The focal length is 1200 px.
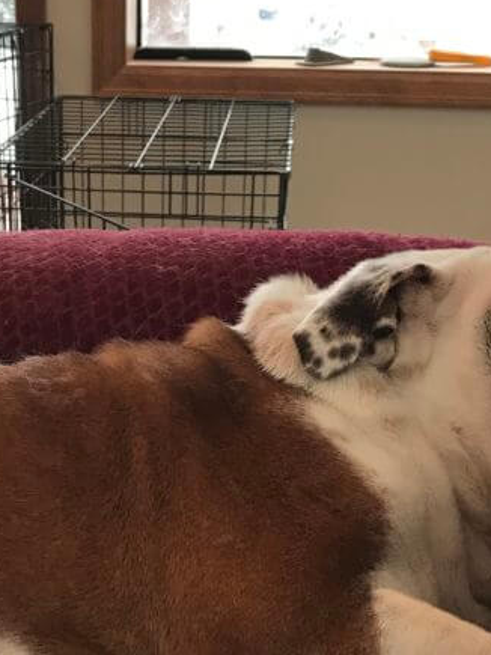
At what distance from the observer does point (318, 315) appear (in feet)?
4.27

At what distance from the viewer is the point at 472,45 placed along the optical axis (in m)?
3.46

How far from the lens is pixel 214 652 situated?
1.12 m

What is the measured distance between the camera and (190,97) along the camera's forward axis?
322cm

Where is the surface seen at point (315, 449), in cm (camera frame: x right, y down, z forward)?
(7, 12, 122)

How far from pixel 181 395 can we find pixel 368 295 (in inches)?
8.8

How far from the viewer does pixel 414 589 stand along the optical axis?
47.6 inches

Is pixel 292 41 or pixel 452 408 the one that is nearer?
pixel 452 408

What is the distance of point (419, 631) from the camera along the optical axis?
1093mm

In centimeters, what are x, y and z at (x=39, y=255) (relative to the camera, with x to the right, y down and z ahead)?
(-29, -10, 166)

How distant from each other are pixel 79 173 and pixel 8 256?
1.40 meters

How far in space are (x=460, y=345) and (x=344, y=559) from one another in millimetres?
287

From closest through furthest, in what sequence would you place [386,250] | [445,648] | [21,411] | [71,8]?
[445,648]
[21,411]
[386,250]
[71,8]

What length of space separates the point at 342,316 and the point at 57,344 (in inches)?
18.5

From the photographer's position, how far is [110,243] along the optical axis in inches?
66.4

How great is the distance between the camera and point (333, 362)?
1276 mm

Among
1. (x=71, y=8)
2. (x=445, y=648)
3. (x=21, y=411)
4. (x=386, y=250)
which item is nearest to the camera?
(x=445, y=648)

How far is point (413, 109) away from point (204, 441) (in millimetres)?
2165

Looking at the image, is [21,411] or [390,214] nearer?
[21,411]

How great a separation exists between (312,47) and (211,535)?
2380 millimetres

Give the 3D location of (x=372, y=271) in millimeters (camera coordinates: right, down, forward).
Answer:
(135, -58, 1305)

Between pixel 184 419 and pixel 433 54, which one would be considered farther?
pixel 433 54

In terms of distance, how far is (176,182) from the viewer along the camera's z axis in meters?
3.09
